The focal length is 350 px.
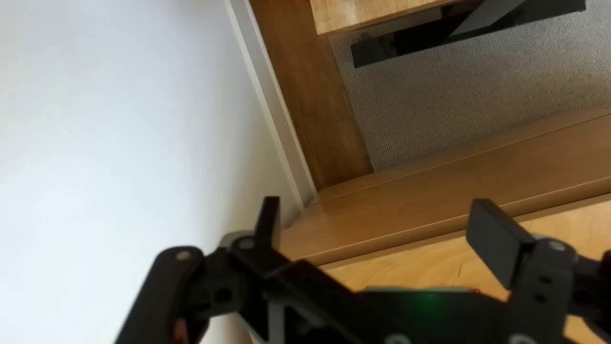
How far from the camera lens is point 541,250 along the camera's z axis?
11.3 centimetres

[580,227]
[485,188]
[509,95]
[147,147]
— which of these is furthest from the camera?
[509,95]

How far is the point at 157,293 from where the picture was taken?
90 millimetres

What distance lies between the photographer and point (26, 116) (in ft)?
1.26

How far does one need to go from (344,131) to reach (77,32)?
932mm

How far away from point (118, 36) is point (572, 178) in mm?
710

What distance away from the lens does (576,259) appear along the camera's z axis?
0.11 m

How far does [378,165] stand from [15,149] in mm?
1083

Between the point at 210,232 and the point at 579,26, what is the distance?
3.860 feet

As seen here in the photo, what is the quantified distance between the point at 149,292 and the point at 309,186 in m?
1.22

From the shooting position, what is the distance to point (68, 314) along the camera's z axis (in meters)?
0.37

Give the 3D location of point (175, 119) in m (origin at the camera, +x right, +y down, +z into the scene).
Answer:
(-0.244, -0.100, 0.649)

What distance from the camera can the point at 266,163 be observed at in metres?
1.00

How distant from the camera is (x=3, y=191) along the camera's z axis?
34.3cm

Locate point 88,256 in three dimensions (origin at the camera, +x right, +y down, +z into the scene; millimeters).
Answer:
(-257, 97, 412)

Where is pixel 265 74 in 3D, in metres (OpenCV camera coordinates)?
(-0.144, -0.341, 1.206)

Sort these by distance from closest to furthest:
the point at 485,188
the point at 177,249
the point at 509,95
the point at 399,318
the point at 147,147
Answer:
the point at 399,318 → the point at 177,249 → the point at 147,147 → the point at 485,188 → the point at 509,95

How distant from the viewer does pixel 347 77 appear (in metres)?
1.24

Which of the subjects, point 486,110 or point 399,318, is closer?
point 399,318

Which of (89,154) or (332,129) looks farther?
(332,129)

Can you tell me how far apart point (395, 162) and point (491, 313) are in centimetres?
122.0

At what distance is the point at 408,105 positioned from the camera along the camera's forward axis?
120.8 centimetres

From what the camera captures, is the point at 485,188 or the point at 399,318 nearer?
the point at 399,318
